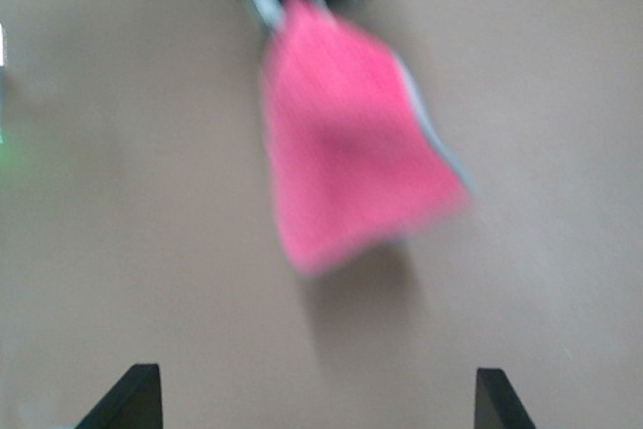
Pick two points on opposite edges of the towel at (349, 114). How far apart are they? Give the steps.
Actual size ≈ 12.5 cm
Edge pixels: (267, 151), (415, 85)
Size in pixels = sqrt((415 - 267)^2 + (151 - 85)^2) = 162 px
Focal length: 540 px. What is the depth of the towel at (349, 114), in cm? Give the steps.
Distance from the camera = focal length * actual size / size in pixels = 540 * 12.5 / 162 = 41.7 cm
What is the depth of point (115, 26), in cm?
70.3
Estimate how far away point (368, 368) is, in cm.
51.0
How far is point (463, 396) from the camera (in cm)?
48.6
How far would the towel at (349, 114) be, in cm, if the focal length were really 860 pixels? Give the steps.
Distance from the camera = focal length * actual size / size in pixels = 860 * 12.5 / 162 = 66.4 cm
